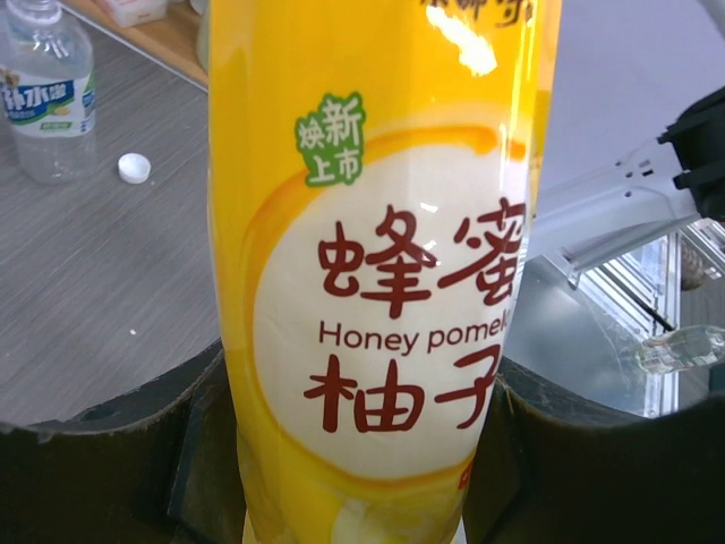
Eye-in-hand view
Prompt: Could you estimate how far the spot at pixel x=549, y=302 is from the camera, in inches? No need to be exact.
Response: That's 30 inches.

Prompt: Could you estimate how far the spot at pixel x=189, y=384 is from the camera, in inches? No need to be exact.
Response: That's 4 inches.

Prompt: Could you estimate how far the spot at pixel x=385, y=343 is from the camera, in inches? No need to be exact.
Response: That's 3 inches.

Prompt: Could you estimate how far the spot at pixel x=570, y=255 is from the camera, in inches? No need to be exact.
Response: That's 33 inches.

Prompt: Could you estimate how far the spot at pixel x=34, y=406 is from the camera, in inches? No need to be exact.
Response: That's 14 inches.

